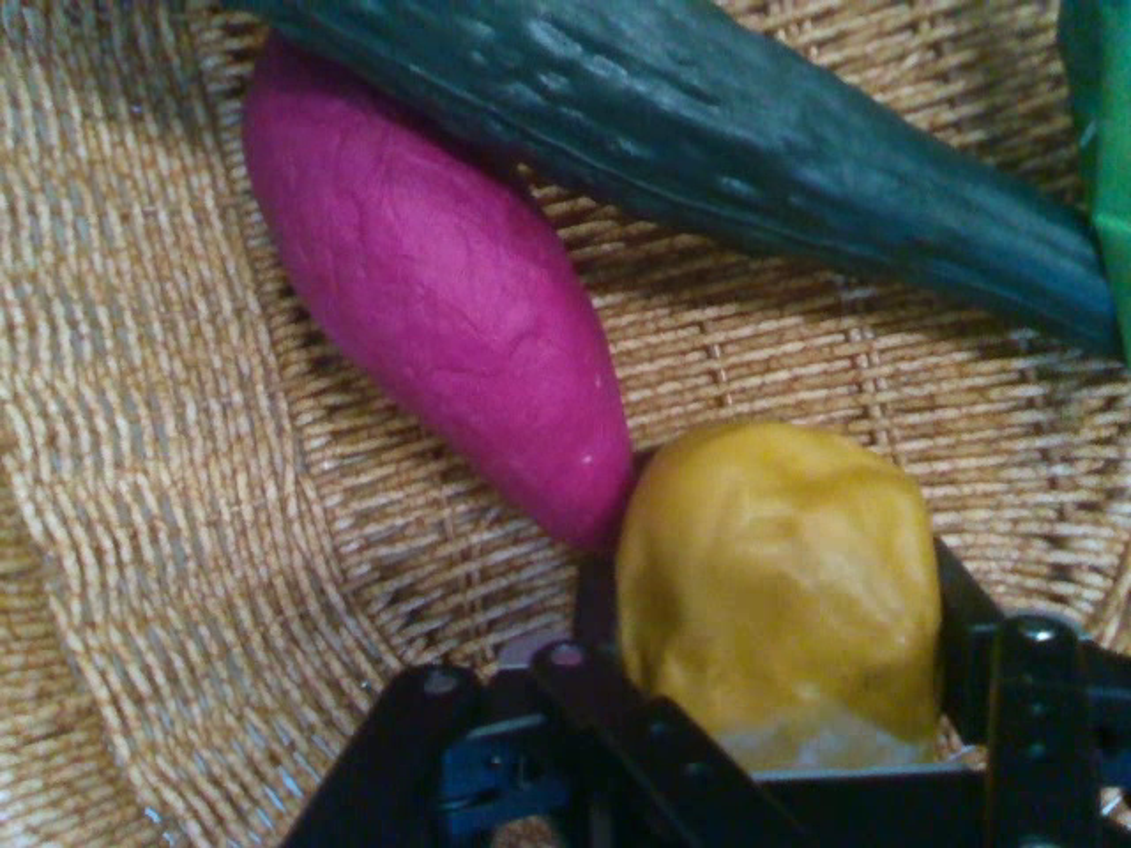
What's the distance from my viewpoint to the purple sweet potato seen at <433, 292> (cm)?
approx. 16.9 cm

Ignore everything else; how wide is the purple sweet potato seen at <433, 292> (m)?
approx. 0.039 m

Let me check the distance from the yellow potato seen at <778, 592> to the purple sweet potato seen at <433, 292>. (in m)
approx. 0.070 m

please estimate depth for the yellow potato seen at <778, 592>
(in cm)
approx. 15.5 cm

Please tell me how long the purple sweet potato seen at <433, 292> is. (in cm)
approx. 8.7 cm

